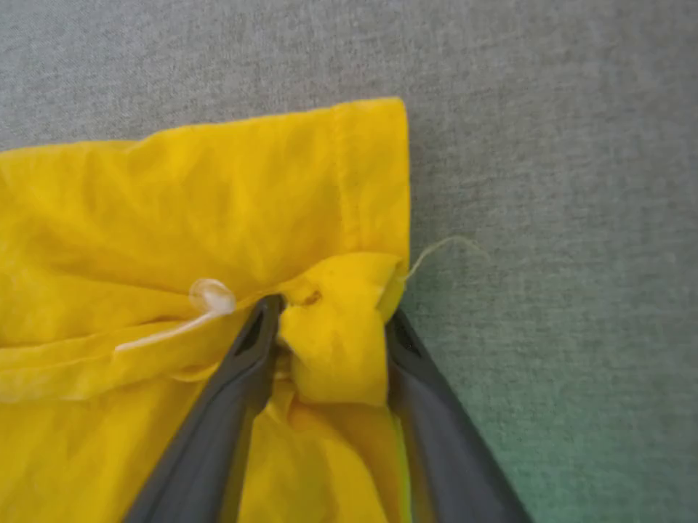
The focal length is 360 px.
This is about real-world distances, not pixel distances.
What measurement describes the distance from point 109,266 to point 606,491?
0.462 feet

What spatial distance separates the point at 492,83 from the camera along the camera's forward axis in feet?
0.31

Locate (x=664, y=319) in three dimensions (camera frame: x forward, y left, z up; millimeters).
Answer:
(83, -72, -13)

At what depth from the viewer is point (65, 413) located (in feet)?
0.33

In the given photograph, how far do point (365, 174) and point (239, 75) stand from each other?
2.15 inches

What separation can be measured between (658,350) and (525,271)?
3.4 centimetres

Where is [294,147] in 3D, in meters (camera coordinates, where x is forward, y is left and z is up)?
(0.090, 0.014, 0.029)

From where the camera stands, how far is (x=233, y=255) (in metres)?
0.10

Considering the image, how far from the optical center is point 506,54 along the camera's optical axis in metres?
0.09

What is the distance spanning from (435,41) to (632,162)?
5.8cm

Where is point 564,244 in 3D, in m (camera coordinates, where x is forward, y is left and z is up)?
(0.087, -0.051, 0.004)

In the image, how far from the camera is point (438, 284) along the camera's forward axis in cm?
9.2

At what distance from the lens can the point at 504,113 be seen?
0.09m

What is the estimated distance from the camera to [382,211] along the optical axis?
3.58 inches

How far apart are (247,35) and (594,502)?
157 millimetres

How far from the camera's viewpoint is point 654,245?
0.277ft

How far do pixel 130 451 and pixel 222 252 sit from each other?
0.209 ft

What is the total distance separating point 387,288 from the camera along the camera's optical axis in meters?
0.09
